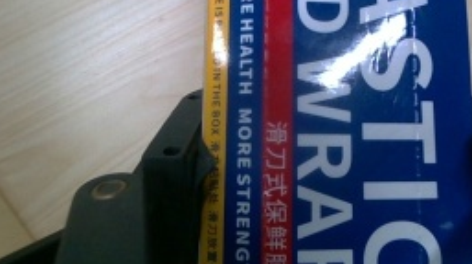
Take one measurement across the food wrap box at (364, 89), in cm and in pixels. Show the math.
True size: about 5.5 cm
Edges: (204, 89), (469, 89)
Apparent size = 469 - 204 = 265 px
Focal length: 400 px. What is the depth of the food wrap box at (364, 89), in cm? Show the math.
Depth = focal length * true size / apparent size = 400 * 5.5 / 265 = 8.3 cm
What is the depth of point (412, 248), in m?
0.08
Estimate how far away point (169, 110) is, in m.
0.27
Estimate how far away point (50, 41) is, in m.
0.25
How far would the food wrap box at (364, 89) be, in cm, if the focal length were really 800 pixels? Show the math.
Depth = focal length * true size / apparent size = 800 * 5.5 / 265 = 16.6 cm
